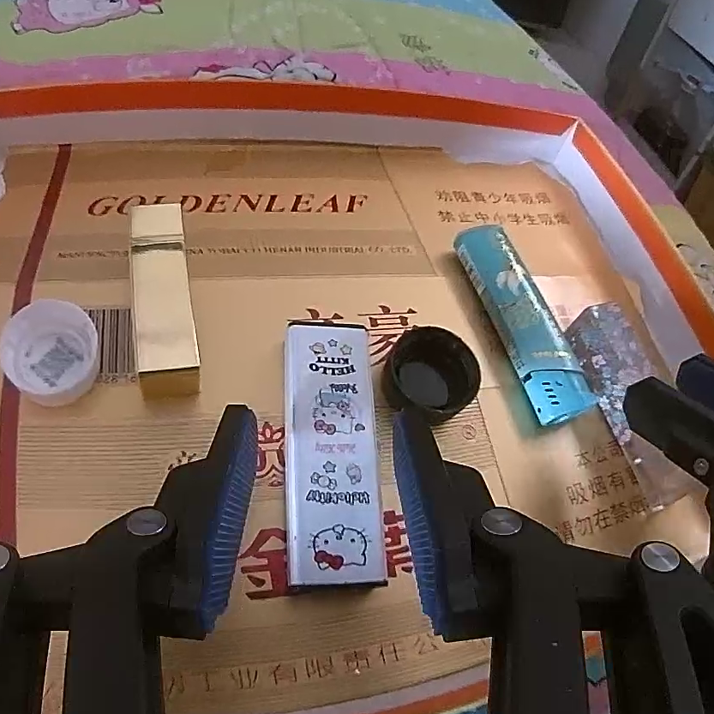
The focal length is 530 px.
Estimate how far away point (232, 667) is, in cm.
10.7
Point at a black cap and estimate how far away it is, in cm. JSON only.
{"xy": [431, 376], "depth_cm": 16.7}
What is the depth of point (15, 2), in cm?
32.1
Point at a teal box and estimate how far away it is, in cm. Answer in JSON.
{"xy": [519, 327], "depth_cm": 18.0}
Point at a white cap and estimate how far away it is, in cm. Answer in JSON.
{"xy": [48, 353], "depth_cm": 13.7}
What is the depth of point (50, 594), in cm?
6.2
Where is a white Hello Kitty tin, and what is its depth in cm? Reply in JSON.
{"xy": [333, 456], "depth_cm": 13.7}
